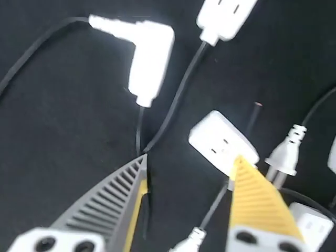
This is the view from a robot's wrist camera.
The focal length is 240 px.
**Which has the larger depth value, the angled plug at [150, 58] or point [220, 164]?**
point [220, 164]

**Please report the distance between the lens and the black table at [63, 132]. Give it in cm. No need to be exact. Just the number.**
20

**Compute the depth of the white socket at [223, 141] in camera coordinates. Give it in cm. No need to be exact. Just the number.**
18

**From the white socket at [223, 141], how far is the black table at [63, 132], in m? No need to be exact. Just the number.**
0.13

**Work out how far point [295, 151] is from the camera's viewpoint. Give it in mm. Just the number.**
181

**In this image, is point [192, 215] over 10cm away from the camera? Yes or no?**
Yes.

